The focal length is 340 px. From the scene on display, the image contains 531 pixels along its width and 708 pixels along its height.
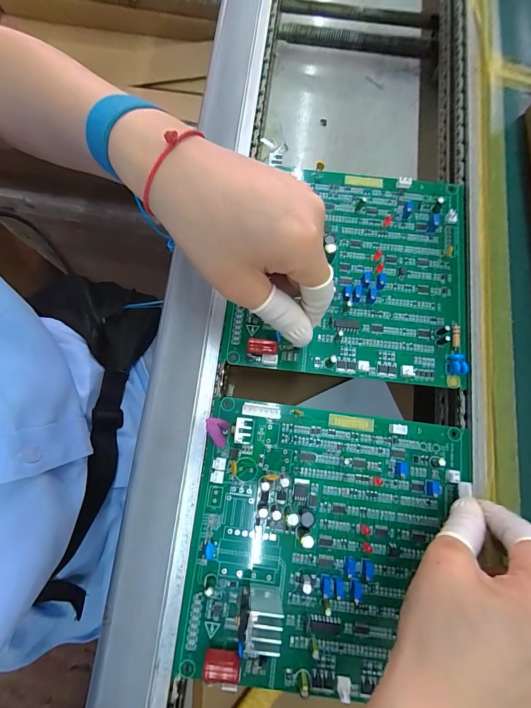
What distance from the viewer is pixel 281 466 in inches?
9.54

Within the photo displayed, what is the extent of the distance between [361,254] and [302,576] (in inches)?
9.59

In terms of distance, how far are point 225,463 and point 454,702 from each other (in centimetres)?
16.2

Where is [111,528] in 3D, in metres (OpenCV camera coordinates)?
(-0.151, 0.172, 0.334)

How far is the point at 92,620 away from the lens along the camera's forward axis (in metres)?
0.36

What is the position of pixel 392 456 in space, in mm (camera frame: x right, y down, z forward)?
(92, 74, 246)

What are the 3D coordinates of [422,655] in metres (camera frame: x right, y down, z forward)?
(0.073, 0.140, 0.157)

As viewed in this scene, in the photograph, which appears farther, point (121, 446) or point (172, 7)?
point (172, 7)

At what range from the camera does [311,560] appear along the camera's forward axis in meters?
0.23

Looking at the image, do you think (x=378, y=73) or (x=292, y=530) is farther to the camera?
(x=378, y=73)

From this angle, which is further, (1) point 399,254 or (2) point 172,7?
(2) point 172,7

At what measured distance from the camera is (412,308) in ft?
0.89

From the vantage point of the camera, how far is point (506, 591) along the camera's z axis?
15.7 centimetres

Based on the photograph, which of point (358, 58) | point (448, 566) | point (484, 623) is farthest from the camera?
point (358, 58)

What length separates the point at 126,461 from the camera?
0.34 metres

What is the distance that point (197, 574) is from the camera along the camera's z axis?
0.23 metres

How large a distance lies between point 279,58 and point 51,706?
0.95m

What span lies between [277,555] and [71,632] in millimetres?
285

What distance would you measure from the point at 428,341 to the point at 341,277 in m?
0.08

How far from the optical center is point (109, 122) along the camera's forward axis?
0.17 meters

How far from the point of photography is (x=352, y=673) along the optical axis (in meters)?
0.22

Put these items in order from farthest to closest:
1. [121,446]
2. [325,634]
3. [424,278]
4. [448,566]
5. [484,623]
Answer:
[121,446], [424,278], [325,634], [448,566], [484,623]

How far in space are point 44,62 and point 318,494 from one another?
1.053ft
